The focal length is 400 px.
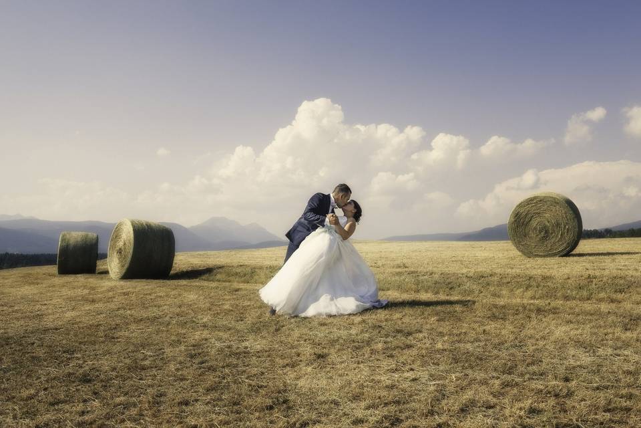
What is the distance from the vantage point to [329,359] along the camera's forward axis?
4.88 meters

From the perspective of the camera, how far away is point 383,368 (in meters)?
4.50

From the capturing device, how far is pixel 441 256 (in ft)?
56.5

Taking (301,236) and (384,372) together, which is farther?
(301,236)

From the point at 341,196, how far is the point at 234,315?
3074mm

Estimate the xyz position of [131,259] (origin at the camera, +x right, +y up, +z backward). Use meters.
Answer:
(-7.09, -1.69, -15.20)

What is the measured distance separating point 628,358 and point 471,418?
9.36ft

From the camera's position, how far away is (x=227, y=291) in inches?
433

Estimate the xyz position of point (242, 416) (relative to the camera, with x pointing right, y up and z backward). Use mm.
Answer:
(-660, -1700, -3404)

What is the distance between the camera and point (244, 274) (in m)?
14.9

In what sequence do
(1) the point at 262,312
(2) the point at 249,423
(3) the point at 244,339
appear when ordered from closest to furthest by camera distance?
(2) the point at 249,423, (3) the point at 244,339, (1) the point at 262,312

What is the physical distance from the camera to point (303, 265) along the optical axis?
7.60 meters

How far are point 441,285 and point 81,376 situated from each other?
856 cm

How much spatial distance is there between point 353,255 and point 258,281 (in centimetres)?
653

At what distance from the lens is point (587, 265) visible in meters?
12.2

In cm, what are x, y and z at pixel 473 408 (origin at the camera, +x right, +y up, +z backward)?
(131, -167, -347)

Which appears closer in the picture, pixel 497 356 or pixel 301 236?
pixel 497 356

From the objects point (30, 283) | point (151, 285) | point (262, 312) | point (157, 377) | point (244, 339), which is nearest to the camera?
point (157, 377)

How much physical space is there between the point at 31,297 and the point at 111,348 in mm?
7699

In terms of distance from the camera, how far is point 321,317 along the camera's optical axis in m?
7.30

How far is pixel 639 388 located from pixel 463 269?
824cm

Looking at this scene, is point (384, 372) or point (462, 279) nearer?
point (384, 372)

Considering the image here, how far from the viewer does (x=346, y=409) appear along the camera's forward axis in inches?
137
